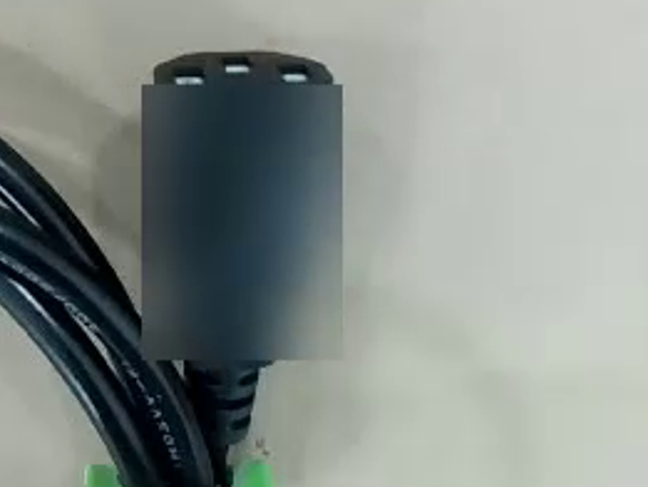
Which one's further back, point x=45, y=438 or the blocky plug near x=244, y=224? Point x=45, y=438.
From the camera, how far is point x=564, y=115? 0.145 meters.
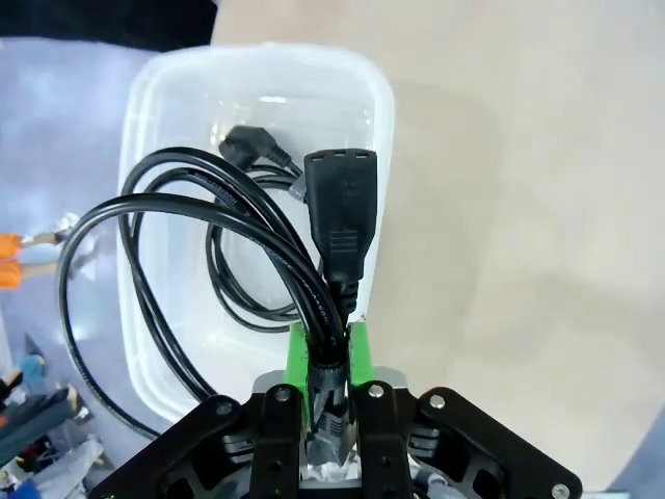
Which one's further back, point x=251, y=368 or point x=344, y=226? Point x=251, y=368.
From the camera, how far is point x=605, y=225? 0.281 meters.
